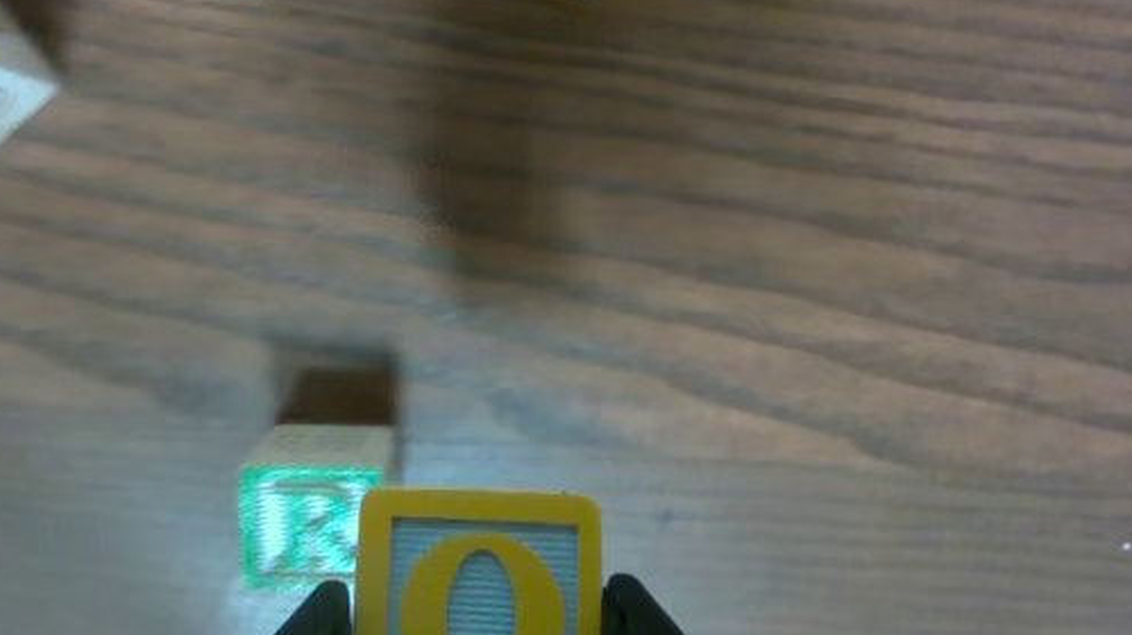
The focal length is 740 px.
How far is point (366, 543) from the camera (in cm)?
8.6
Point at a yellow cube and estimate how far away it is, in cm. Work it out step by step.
Position in the image: (479, 572)
Endpoints: (357, 614), (600, 622)
Size in pixels = √((600 - 357)² + (622 - 614)²) = 243 px
True size ≈ 2.8 cm
Depth = focal length · true size / size in pixels = 740 · 2.8 / 243 = 8.5 cm
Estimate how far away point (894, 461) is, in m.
0.185
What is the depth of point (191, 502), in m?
0.184
